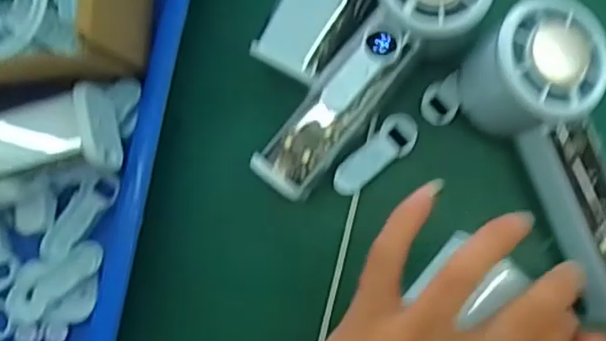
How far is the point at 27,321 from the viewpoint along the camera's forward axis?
34.3 cm

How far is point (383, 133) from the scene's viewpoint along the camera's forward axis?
0.34 m

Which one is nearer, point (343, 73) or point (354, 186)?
point (343, 73)

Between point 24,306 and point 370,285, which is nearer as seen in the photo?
point 370,285

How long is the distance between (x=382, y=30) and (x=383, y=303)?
0.426 ft

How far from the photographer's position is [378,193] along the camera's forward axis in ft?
1.11

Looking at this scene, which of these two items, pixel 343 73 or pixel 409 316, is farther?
pixel 343 73

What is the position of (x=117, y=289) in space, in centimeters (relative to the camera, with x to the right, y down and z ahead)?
(-8.5, 5.6, 32.2)

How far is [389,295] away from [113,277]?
5.53 inches

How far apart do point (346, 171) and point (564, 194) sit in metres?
0.11

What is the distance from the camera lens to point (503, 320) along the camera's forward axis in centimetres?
24.7

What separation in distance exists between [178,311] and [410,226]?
0.14 m

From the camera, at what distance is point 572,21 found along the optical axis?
27.8 centimetres

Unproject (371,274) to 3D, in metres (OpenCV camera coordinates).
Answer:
(0.029, 0.042, 0.259)

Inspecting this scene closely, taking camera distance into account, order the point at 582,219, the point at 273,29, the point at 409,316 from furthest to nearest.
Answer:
the point at 273,29, the point at 582,219, the point at 409,316

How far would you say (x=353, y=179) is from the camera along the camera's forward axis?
335mm

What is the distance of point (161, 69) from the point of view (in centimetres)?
33.2

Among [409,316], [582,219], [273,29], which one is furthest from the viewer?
[273,29]

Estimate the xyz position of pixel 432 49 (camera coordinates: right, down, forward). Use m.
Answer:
(0.071, -0.066, 0.337)

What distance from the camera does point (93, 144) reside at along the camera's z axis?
305mm

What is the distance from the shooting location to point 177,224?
0.33m

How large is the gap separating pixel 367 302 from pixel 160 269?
0.388ft
